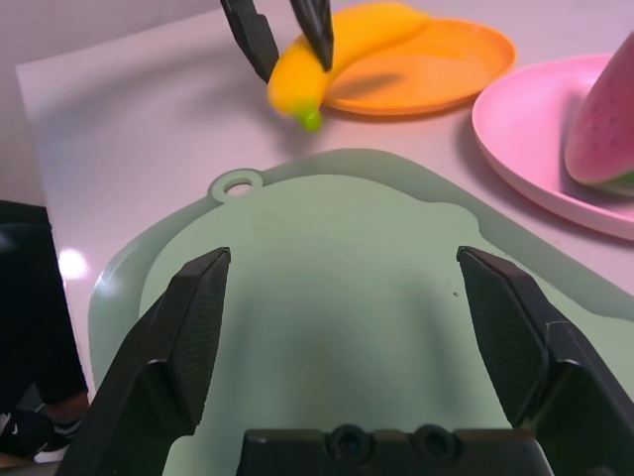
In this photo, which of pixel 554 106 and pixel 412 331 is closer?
pixel 412 331

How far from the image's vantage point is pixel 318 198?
247mm

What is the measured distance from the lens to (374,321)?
0.582 ft

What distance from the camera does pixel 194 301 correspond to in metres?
0.097

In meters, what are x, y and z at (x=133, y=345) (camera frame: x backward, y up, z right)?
(-0.082, -0.023, -0.038)

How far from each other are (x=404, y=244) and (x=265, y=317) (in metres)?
0.083

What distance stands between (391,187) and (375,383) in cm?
13.2

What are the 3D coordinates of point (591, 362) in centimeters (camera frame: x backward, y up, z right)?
(-7.2, -2.4, 5.3)

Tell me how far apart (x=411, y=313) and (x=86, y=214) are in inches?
8.98

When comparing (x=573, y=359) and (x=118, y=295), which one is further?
(x=118, y=295)

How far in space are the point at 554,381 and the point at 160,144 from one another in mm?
325

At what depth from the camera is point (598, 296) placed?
17.0 centimetres

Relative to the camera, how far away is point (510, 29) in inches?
16.00

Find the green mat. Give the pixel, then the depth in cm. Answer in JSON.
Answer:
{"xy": [327, 327], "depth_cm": 17.9}

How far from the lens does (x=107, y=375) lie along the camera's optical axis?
0.075m

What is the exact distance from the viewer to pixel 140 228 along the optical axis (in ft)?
0.827

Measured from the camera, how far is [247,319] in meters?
0.189

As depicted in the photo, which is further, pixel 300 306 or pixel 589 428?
pixel 300 306
